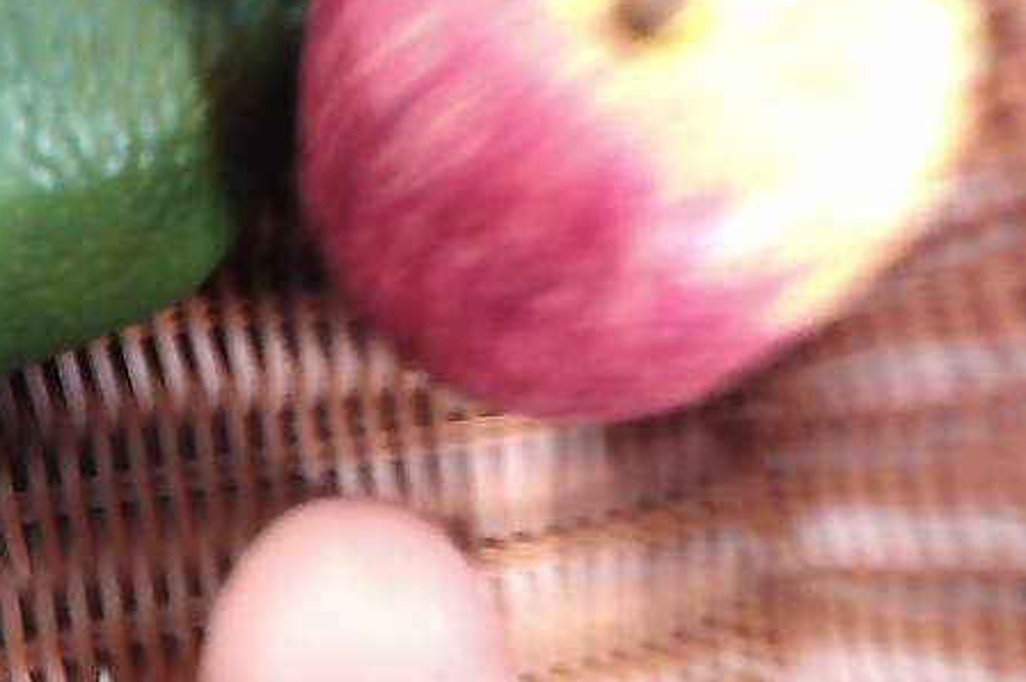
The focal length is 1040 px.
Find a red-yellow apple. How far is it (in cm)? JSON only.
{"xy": [610, 163], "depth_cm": 9.1}
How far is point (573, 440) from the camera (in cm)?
16.3
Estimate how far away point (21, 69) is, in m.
0.108
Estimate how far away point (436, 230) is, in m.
0.098
